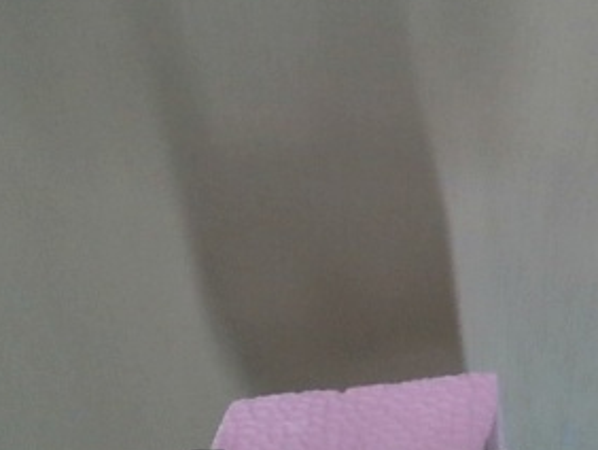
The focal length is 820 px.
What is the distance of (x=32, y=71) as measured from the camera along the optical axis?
0.738ft

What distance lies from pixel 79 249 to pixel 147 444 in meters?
0.062

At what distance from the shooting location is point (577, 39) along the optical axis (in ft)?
0.670

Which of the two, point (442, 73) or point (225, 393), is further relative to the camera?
point (225, 393)

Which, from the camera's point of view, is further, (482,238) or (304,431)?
(482,238)

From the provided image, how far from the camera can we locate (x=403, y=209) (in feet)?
0.729

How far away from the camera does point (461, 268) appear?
0.737 ft

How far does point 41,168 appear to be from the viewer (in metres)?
0.232

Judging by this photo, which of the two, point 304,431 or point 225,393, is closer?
point 304,431

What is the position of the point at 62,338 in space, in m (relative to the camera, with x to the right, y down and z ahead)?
(-0.067, 0.032, 0.245)

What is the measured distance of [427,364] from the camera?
0.767 feet

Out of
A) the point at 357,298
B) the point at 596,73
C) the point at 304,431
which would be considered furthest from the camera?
the point at 357,298

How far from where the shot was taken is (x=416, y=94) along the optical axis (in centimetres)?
21.3

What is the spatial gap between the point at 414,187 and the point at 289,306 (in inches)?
1.93

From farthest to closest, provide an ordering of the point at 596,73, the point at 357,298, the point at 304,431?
the point at 357,298, the point at 596,73, the point at 304,431

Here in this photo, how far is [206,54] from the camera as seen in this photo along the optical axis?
0.218m

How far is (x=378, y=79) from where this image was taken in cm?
21.4

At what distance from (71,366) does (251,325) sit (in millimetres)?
54

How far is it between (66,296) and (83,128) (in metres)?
0.048

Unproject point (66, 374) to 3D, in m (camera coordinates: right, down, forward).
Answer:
(-0.066, 0.043, 0.248)

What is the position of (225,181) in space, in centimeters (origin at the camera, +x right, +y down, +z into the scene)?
(-1.9, -1.2, 22.6)

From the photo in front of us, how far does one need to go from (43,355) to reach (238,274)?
0.063 meters

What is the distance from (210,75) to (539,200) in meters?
0.094
